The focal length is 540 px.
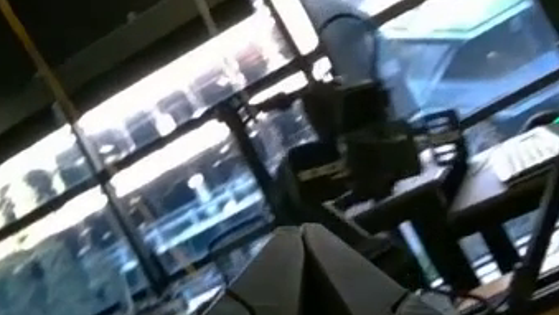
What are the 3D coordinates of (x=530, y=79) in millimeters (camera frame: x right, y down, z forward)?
(1389, -431, 3023)

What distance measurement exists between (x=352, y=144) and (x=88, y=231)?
10.097ft

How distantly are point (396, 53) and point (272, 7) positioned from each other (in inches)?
30.36

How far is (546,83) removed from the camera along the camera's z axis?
3022mm

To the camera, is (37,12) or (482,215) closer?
(482,215)

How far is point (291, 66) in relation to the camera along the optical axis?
3157mm

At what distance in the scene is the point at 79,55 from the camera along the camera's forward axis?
306.5 centimetres

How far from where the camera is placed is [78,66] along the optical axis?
3075 mm

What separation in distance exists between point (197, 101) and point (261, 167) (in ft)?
6.29

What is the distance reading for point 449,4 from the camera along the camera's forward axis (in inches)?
121.25

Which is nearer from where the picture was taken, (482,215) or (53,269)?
(482,215)

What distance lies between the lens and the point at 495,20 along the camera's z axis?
10.032ft

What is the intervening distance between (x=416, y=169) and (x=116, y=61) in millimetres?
2824

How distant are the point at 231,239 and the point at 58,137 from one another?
1.27 meters

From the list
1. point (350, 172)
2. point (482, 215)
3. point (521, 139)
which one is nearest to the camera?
point (350, 172)

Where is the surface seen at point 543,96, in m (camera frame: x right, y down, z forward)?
(1.461, -0.339, 3.023)

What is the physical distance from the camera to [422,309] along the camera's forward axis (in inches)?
2.76

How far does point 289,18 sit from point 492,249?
2.31 metres

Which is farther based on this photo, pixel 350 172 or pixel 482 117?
pixel 482 117

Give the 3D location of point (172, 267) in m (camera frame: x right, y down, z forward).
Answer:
(-0.666, 0.682, 3.269)

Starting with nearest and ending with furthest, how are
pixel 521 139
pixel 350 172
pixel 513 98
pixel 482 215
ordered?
pixel 350 172 < pixel 482 215 < pixel 521 139 < pixel 513 98

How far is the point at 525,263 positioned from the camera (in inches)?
28.38

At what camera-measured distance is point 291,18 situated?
314.9 cm
